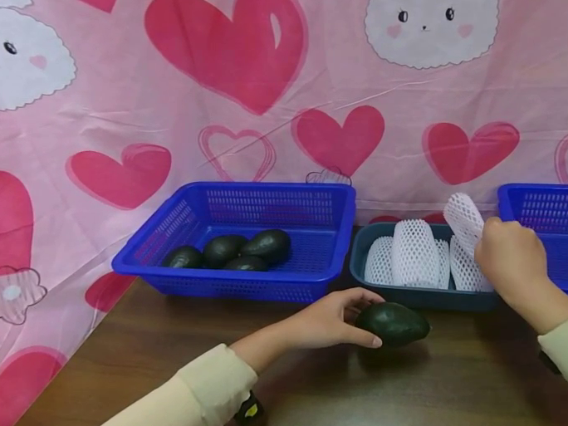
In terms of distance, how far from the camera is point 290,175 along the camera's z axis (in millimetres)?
738

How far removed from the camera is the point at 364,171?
68.4 cm

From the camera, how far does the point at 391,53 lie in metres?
0.530

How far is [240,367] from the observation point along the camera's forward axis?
410 millimetres

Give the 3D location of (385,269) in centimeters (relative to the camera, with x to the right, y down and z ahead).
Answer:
(15.9, 9.9, 58.8)

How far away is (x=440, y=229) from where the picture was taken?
0.674m

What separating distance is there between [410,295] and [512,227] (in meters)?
0.199

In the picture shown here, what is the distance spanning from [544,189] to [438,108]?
0.251 metres

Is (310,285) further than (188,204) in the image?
No

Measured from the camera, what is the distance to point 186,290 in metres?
0.640

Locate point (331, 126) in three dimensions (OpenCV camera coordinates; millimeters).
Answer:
(79, -161, 637)

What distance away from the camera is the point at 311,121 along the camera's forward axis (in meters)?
0.642

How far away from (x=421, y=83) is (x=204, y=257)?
1.525ft

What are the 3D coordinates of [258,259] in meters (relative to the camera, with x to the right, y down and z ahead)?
(-0.040, 0.085, 0.664)

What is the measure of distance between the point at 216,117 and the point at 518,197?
55.5cm

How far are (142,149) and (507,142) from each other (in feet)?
1.986

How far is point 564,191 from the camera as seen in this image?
594mm

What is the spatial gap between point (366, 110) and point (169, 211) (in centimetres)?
39.9

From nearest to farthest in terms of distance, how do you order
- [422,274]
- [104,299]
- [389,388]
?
[389,388] < [422,274] < [104,299]

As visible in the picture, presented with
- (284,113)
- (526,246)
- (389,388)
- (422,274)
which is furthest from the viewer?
(284,113)

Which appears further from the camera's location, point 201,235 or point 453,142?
point 201,235

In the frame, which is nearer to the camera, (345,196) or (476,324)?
(476,324)

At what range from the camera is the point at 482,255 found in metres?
0.441
